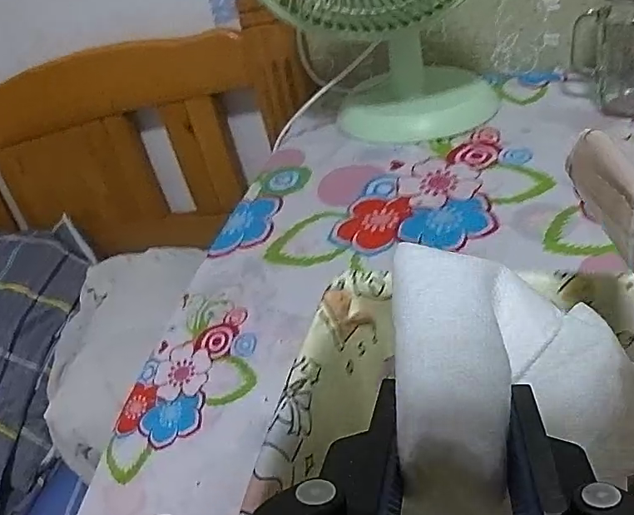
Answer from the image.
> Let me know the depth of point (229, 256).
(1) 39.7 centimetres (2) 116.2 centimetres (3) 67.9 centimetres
1
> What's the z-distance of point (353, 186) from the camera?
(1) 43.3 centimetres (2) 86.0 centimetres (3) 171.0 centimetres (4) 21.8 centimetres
1
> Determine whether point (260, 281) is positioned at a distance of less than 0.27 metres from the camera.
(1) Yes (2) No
2
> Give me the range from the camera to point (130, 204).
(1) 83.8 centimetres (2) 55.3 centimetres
1
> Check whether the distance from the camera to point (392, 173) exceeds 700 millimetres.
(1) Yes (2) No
2
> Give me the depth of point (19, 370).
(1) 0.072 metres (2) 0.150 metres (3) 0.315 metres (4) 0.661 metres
4
